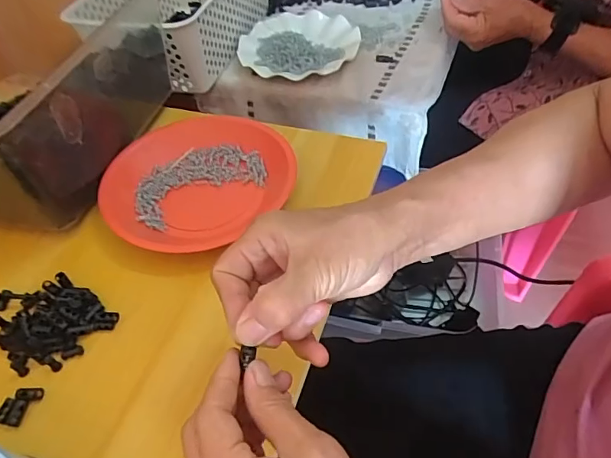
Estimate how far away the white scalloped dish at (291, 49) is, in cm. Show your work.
Endpoints: (237, 52), (361, 38)
Real size ≈ 19.5 cm
Size in pixels = √((361 - 237)² + (52 - 38)²) = 125 px
Focal length ≈ 460 px
Distance from the camera = focal length · real size / size in pixels = 460 · 19.5 / 125 = 71.8 cm
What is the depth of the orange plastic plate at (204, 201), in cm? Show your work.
Endpoints: (102, 217), (293, 148)
Real size ≈ 21.5 cm
Size in pixels = √((293 - 102)² + (217 - 148)²) = 203 px
Distance from the camera = focal length · real size / size in pixels = 460 · 21.5 / 203 = 48.7 cm
